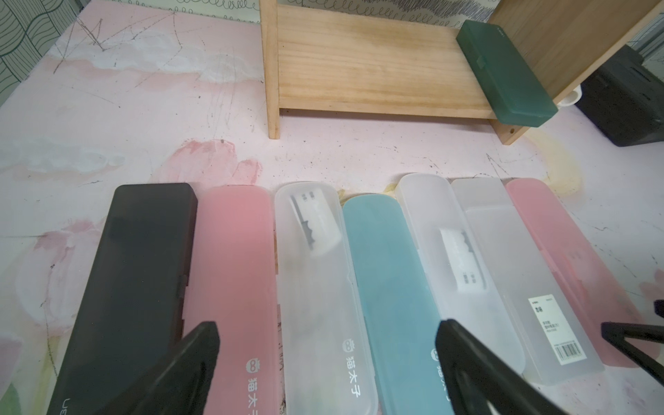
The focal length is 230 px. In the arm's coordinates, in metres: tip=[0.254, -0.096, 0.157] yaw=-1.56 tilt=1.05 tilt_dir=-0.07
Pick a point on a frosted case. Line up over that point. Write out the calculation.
Frosted case: pixel (328, 368)
Where the gripper would land: (306, 348)
Error right in the picture ≈ 0.020 m
Error up in the picture ≈ -0.013 m
Picture right, in the arm's axes = (cos(yaw), sin(yaw)) = (cos(-1.56), sin(-1.56)) = (0.011, -1.000)
Picture up, in the arm's axes = (-sin(yaw), cos(yaw)) = (1.000, 0.011)
Move = error right * picture right + error up * picture up = 0.020 * (0.011, -1.000) + (-0.013) * (1.000, 0.011) = (-0.013, -0.020) m
New position = tip + move = (0.254, -0.096) + (-0.013, -0.020) = (0.241, -0.116) m
Length of the move = sqrt((-0.013)^2 + (-0.020)^2) = 0.024 m
Lined up before moving (within 0.02 m)? 0.024 >= 0.02, so no
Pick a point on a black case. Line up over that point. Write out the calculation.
Black case: pixel (128, 327)
Where the gripper would land: (306, 348)
Error right in the picture ≈ -0.140 m
Error up in the picture ≈ 0.012 m
Picture right, in the arm's axes = (cos(yaw), sin(yaw)) = (cos(-1.56), sin(-1.56)) = (0.011, -1.000)
Picture up, in the arm's axes = (-sin(yaw), cos(yaw)) = (1.000, 0.011)
Move = error right * picture right + error up * picture up = -0.140 * (0.011, -1.000) + 0.012 * (1.000, 0.011) = (0.010, 0.140) m
New position = tip + move = (0.254, -0.096) + (0.010, 0.140) = (0.264, 0.044) m
Length of the move = sqrt(0.010^2 + 0.140^2) = 0.140 m
Lined up before moving (within 0.02 m)? 0.140 >= 0.02, so no
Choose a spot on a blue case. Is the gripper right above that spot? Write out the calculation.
Blue case: pixel (399, 310)
Where the gripper would land: (306, 348)
Error right in the picture ≈ 0.090 m
Error up in the picture ≈ 0.031 m
Picture right, in the arm's axes = (cos(yaw), sin(yaw)) = (cos(-1.56), sin(-1.56)) = (0.011, -1.000)
Picture up, in the arm's axes = (-sin(yaw), cos(yaw)) = (1.000, 0.011)
Move = error right * picture right + error up * picture up = 0.090 * (0.011, -1.000) + 0.031 * (1.000, 0.011) = (0.032, -0.090) m
New position = tip + move = (0.254, -0.096) + (0.032, -0.090) = (0.286, -0.186) m
Length of the move = sqrt(0.032^2 + (-0.090)^2) = 0.096 m
Lined up (within 0.02 m)? 0.096 >= 0.02, so no
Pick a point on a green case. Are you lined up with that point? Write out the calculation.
Green case: pixel (519, 100)
Where the gripper would land: (306, 348)
Error right in the picture ≈ 0.262 m
Error up in the picture ≈ 0.260 m
Picture right, in the arm's axes = (cos(yaw), sin(yaw)) = (cos(-1.56), sin(-1.56)) = (0.011, -1.000)
Picture up, in the arm's axes = (-sin(yaw), cos(yaw)) = (1.000, 0.011)
Move = error right * picture right + error up * picture up = 0.262 * (0.011, -1.000) + 0.260 * (1.000, 0.011) = (0.263, -0.259) m
New position = tip + move = (0.254, -0.096) + (0.263, -0.259) = (0.517, -0.355) m
Length of the move = sqrt(0.263^2 + (-0.259)^2) = 0.369 m
Lined up (within 0.02 m)? 0.369 >= 0.02, so no
